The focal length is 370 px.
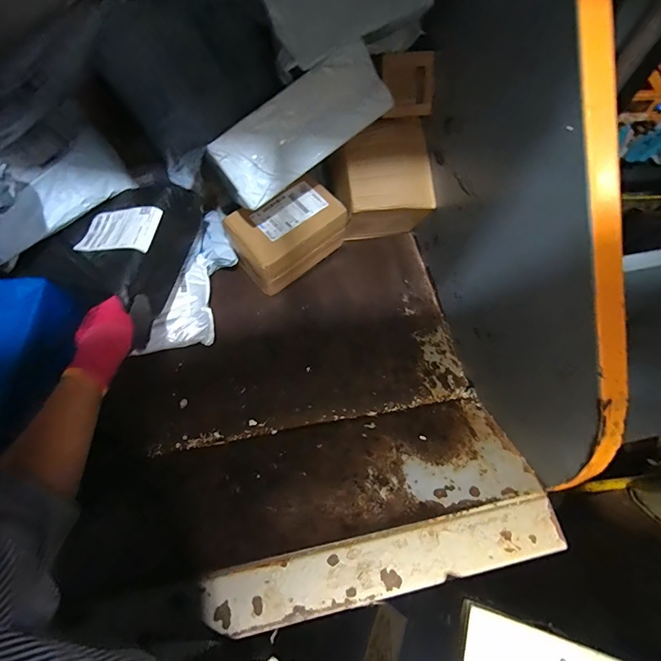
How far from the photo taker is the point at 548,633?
40.7 centimetres

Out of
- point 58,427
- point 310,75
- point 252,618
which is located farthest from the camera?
point 310,75

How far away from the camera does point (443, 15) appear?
1.990ft

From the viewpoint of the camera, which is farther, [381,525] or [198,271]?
[198,271]

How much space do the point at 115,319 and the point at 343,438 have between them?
368 mm

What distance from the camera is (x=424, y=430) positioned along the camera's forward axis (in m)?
0.596

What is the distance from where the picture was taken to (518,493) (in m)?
0.506

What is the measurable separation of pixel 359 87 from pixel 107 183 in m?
0.416

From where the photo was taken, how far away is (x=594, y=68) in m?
0.359

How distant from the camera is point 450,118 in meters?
0.594

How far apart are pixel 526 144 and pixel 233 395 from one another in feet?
1.845

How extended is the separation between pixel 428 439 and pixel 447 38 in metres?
0.652

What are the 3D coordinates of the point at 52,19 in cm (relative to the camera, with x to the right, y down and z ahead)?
(-32.6, -36.4, 43.3)

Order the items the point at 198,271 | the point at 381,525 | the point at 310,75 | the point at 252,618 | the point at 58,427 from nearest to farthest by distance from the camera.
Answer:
the point at 58,427 → the point at 252,618 → the point at 381,525 → the point at 310,75 → the point at 198,271

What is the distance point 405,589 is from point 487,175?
575mm

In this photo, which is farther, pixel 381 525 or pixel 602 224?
pixel 381 525

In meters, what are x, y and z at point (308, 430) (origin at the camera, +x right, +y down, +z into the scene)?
(-0.036, 0.164, 0.606)

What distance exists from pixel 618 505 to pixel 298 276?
4.825 feet

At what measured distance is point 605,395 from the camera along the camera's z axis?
15.83 inches

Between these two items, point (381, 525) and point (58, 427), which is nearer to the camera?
point (58, 427)

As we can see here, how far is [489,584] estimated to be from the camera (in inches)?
59.06

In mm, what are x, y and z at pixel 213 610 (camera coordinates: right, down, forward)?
(-132, 316, 417)

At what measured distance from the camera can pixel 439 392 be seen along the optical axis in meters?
0.663
